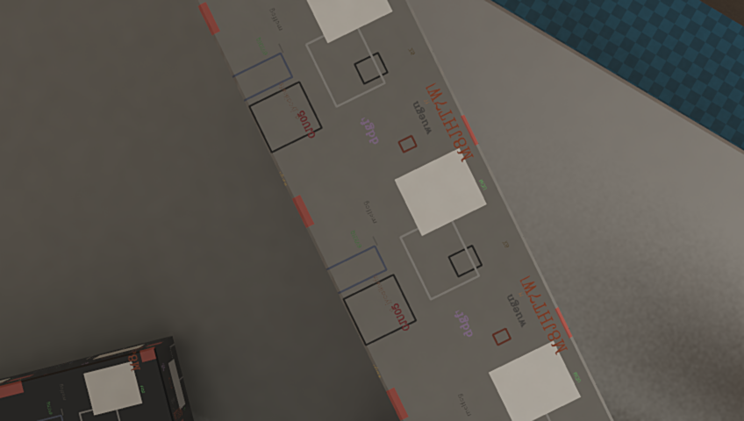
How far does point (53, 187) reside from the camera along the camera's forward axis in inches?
28.02

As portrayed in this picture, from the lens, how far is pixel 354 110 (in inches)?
16.04

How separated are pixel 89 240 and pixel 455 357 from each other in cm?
34.4

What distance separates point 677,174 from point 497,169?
8.7cm

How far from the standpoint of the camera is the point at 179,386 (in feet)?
2.28

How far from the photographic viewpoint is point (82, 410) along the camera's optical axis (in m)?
0.65

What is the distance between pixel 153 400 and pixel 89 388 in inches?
1.13

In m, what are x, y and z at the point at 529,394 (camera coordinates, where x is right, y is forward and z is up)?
(0.043, 0.408, -0.051)

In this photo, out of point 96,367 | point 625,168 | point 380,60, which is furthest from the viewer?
point 625,168

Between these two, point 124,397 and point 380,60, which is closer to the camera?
point 380,60

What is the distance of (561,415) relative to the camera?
408 millimetres

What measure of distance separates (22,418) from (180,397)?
0.242 ft

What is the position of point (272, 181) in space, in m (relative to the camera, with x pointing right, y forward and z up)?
(-0.048, 0.712, 0.014)

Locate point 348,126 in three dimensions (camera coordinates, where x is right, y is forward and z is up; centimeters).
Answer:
(-0.6, 40.7, 2.3)

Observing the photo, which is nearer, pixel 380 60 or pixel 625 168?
pixel 380 60

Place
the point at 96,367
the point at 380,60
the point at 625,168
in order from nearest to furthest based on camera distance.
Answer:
the point at 380,60
the point at 96,367
the point at 625,168

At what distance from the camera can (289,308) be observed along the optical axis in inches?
28.03

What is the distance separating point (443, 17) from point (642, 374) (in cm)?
19.6

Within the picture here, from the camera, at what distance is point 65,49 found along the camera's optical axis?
0.71m

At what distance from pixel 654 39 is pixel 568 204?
96.6 cm

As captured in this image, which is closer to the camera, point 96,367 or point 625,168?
point 96,367

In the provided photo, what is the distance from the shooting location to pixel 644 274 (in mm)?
712

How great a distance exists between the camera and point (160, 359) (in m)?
0.66
